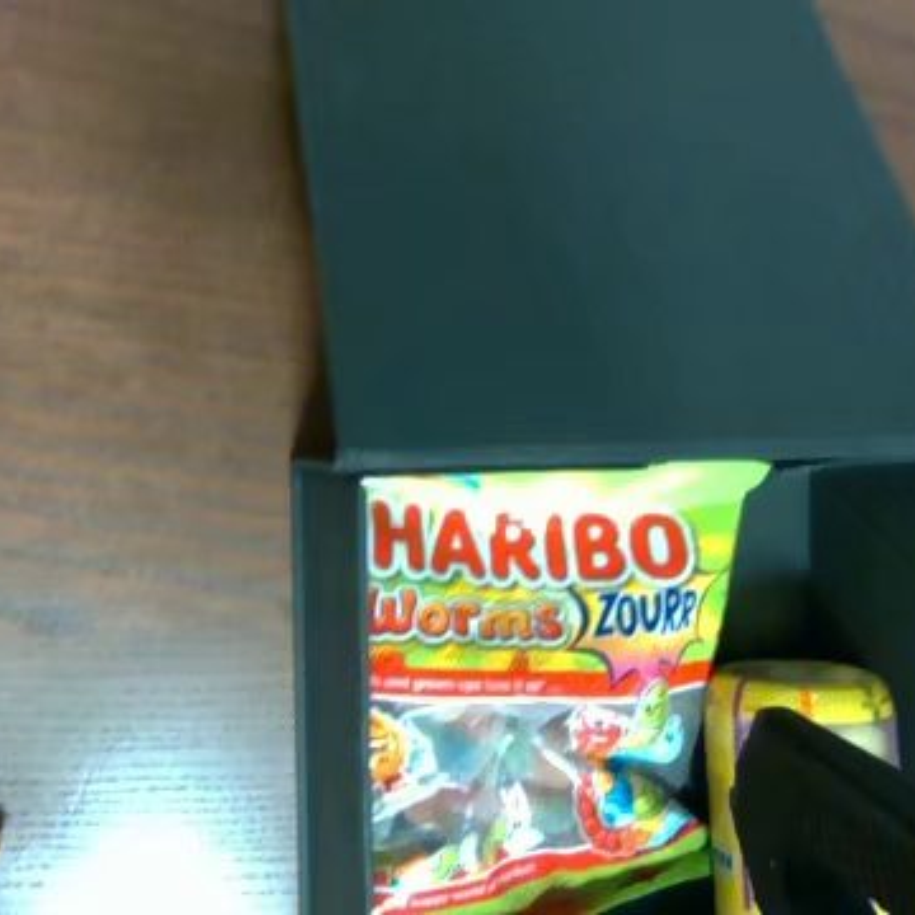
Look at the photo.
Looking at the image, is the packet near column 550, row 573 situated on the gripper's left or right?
right
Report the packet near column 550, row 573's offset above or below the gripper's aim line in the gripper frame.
down by 7.9 cm
